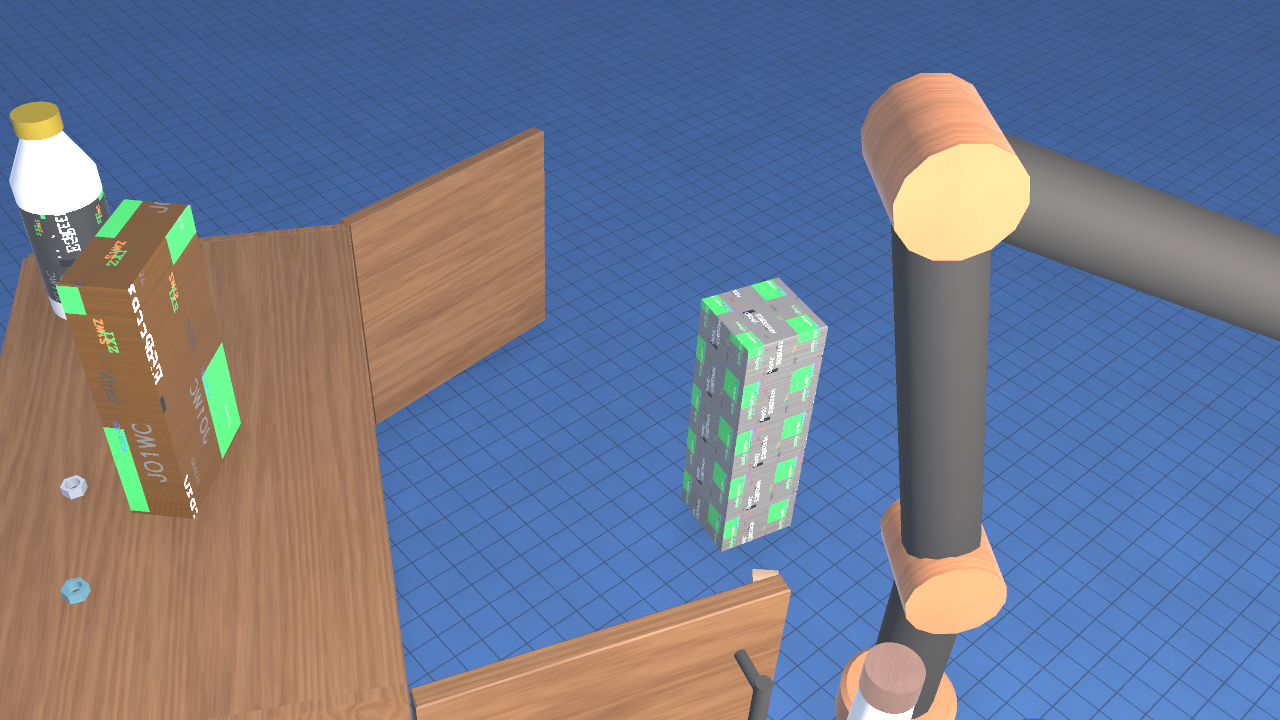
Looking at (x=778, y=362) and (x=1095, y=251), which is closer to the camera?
(x=1095, y=251)

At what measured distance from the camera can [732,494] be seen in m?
0.98

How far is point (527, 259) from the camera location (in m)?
1.19

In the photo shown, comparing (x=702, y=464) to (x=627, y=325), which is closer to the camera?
(x=702, y=464)

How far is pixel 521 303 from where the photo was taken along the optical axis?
47.77 inches

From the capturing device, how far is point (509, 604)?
0.97 m

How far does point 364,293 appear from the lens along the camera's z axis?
1.03 meters

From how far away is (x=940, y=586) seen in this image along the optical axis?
2.454 feet

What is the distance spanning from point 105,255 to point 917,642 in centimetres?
56.7

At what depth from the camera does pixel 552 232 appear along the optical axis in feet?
4.57

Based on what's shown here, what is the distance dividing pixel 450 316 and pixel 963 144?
2.239ft

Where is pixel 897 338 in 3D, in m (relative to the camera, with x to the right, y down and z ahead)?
(0.144, -0.012, 0.658)

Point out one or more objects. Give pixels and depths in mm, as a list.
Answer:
- box (750, 410): 923 mm

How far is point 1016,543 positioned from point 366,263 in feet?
2.04

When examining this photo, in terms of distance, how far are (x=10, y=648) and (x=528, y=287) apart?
2.142ft

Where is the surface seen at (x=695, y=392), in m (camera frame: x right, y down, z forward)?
(0.046, 0.027, 0.982)

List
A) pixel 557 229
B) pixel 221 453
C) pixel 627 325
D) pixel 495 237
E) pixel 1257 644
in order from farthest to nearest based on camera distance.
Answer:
pixel 557 229 > pixel 627 325 > pixel 495 237 > pixel 1257 644 > pixel 221 453

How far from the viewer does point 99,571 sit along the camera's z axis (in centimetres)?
68.9
